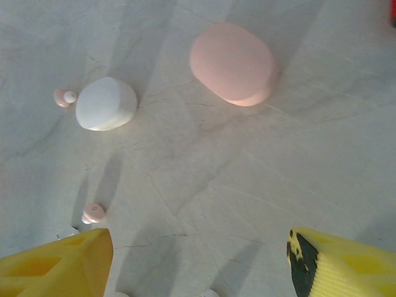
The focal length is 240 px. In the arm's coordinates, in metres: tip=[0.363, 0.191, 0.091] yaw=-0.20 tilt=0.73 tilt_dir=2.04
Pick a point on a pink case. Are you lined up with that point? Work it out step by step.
Pink case: at (234, 63)
Spot straight below the gripper: (256, 211)
Error right in the picture ~ -0.001 m
Error up in the picture ~ 0.091 m
Picture right, in the arm's axes = (cos(yaw), sin(yaw)) = (cos(-0.20), sin(-0.20)) = (0.980, -0.199)
Picture up, in the arm's axes = (-sin(yaw), cos(yaw)) = (0.199, 0.980)
Move = error right * picture right + error up * picture up = -0.001 * (0.980, -0.199) + 0.091 * (0.199, 0.980) = (0.017, 0.089) m
Target = tip + move = (0.363, 0.191) + (0.017, 0.089) = (0.380, 0.280) m
Length of the move = sqrt(0.017**2 + 0.089**2) = 0.091 m
Lined up (within 0.02 m)? 0.091 >= 0.02, so no
